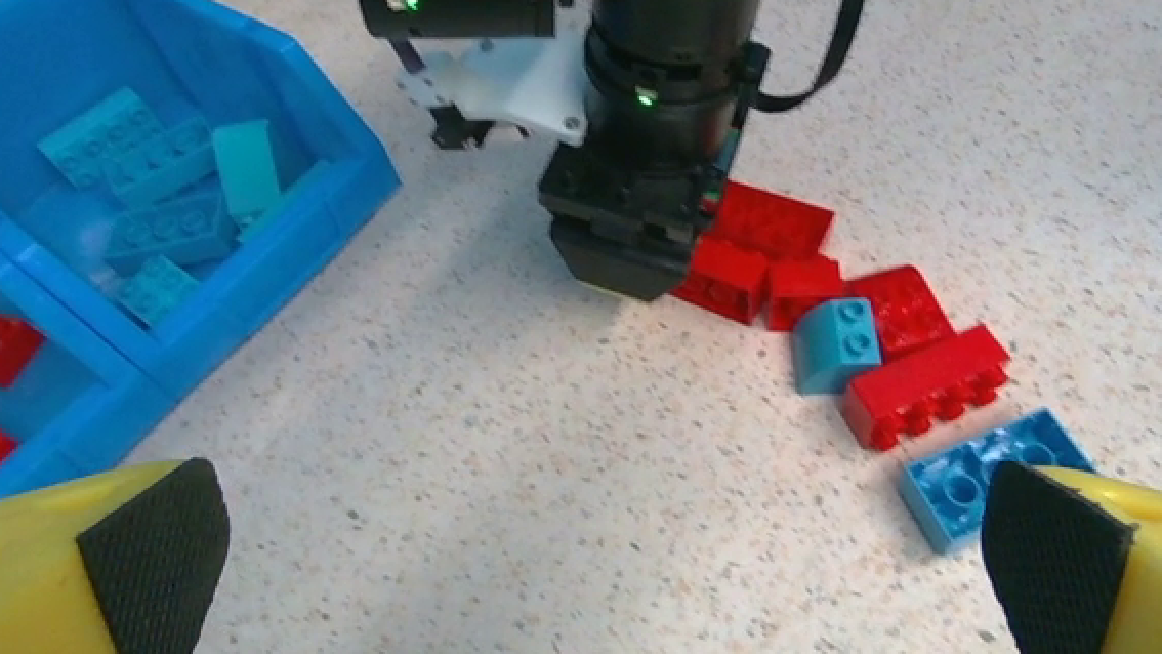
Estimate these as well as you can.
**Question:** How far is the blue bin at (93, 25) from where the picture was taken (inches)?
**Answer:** ~19.1 in

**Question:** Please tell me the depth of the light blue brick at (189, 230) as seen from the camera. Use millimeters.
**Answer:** ~433 mm

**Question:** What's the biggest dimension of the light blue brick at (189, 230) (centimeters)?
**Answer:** ~7.2 cm

